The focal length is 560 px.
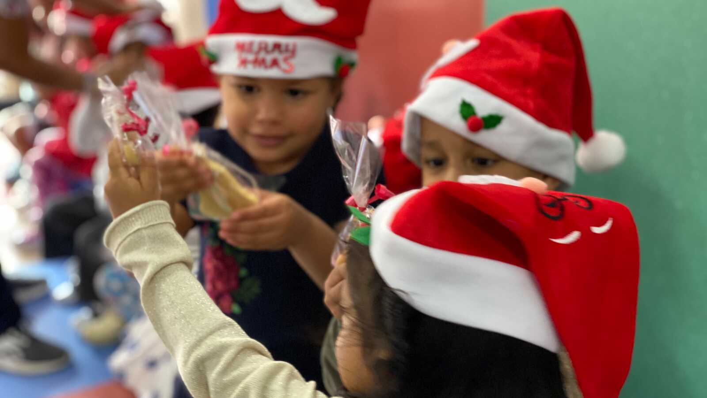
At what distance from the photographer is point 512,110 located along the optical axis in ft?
2.59

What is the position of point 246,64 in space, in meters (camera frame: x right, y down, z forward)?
(-0.17, -0.21, 0.90)

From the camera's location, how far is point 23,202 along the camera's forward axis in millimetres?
2719

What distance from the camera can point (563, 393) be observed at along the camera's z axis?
500 millimetres

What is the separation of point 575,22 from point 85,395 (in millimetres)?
1419

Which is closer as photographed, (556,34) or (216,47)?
(556,34)

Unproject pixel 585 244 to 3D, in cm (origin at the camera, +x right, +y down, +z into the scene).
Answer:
(20, 4, 49)

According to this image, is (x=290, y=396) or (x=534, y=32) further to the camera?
(x=534, y=32)

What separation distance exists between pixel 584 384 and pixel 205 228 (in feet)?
2.04

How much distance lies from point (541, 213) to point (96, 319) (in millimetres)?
1617

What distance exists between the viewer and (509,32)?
83 cm

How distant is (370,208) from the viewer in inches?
22.2

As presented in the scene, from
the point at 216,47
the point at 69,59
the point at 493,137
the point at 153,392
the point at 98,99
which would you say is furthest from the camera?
the point at 69,59

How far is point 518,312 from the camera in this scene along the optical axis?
0.48 m

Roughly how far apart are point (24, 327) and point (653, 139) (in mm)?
1633

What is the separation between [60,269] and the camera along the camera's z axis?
2.23 meters

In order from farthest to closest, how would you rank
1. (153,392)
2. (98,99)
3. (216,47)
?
(98,99), (153,392), (216,47)

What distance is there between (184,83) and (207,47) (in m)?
0.56

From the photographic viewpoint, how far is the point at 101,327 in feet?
5.51

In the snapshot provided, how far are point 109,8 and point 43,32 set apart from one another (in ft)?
2.19

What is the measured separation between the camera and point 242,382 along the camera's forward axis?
491mm

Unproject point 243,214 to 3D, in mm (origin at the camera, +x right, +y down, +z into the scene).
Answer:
(-143, 20, 734)

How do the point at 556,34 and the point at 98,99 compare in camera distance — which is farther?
the point at 98,99
